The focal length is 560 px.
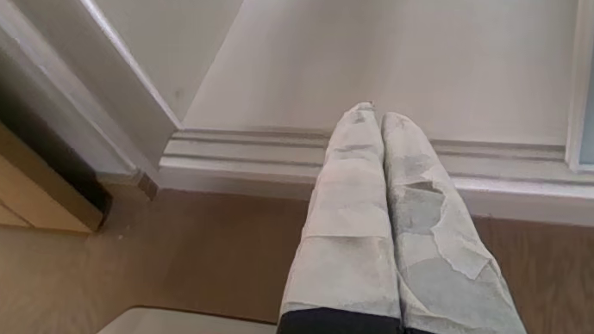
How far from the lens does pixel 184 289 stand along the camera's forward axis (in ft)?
3.21

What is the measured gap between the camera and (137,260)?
1.05 meters

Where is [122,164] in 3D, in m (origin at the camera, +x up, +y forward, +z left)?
(0.005, 1.078, 0.332)

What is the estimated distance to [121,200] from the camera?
115.8 cm

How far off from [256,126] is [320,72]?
0.16 meters

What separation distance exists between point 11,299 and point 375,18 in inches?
35.40

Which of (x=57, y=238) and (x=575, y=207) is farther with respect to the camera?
(x=57, y=238)

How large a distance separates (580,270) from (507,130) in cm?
24.1

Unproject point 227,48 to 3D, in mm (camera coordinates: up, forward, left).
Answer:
(256, 1207, 151)

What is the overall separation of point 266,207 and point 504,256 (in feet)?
1.39

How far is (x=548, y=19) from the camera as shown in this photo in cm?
97.2

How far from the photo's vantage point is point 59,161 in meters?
1.08

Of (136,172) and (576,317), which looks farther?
(136,172)

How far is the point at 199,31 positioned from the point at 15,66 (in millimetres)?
379

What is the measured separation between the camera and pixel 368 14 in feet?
3.71

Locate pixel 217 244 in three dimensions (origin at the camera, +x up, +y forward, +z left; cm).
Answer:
(-13.8, 101.4, 14.3)

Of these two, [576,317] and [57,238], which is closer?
[576,317]

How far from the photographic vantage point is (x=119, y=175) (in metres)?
1.11

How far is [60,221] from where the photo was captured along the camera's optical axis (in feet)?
3.63

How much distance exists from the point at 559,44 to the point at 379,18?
35.0 centimetres

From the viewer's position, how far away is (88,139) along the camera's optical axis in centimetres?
102.5
